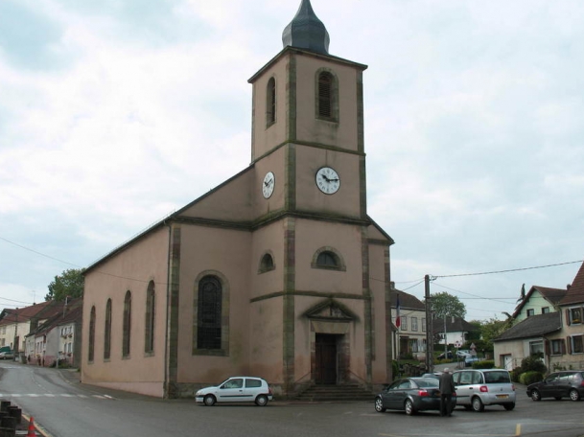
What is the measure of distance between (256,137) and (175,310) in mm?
10546

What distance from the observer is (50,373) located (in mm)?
62505

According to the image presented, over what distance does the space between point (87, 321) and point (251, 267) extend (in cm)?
2109

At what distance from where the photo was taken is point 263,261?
35345 mm

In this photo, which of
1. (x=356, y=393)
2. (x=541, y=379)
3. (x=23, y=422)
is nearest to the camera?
(x=23, y=422)

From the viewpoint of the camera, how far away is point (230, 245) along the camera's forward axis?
3589 centimetres

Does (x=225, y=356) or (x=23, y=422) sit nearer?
(x=23, y=422)

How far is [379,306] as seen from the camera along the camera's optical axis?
3818cm

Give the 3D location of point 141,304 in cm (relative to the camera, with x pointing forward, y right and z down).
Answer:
(3903, -816, 465)

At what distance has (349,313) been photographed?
3379cm

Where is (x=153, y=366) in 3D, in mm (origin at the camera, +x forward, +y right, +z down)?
(35267, -6757, 7247)

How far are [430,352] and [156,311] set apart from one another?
13333 mm

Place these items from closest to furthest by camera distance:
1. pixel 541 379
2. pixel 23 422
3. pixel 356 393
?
1. pixel 23 422
2. pixel 356 393
3. pixel 541 379

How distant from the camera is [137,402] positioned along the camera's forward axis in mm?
29771

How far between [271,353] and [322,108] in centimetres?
1262

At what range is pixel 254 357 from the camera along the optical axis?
34582mm

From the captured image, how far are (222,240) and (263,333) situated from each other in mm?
5131

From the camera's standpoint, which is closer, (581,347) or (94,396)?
(94,396)

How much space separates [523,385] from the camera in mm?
45721

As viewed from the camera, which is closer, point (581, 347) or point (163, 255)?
point (163, 255)

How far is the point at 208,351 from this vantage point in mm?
34096

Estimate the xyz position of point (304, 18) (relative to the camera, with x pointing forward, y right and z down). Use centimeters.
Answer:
(3821, 66, -1061)

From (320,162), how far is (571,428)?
67.1ft
